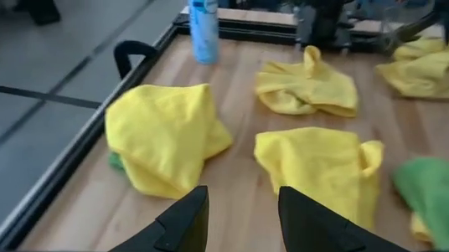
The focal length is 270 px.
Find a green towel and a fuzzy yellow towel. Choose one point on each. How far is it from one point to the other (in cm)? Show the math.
Green towel: pixel (442, 187), depth: about 33.2 cm
Fuzzy yellow towel: pixel (316, 159), depth: about 35.0 cm
Difference in the image plane: about 15.5 cm
Depth difference = 35.0 - 33.2 = 1.8 cm
Distance = sqrt(difference in the image plane^2 + depth difference^2) = sqrt(15.5^2 + 1.8^2) = 15.6 cm
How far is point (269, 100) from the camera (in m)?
0.50
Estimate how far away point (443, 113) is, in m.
0.49
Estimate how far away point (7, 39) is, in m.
2.63
